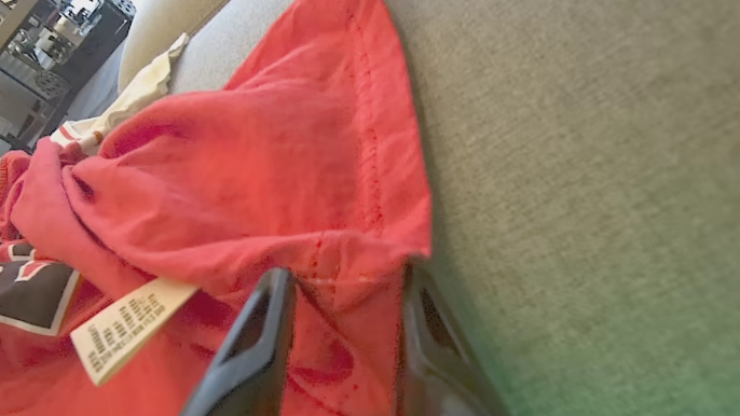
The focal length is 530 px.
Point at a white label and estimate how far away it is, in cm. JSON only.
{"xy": [112, 335], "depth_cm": 12.3}
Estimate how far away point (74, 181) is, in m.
0.198
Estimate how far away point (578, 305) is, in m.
0.096
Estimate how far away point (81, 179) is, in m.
0.195
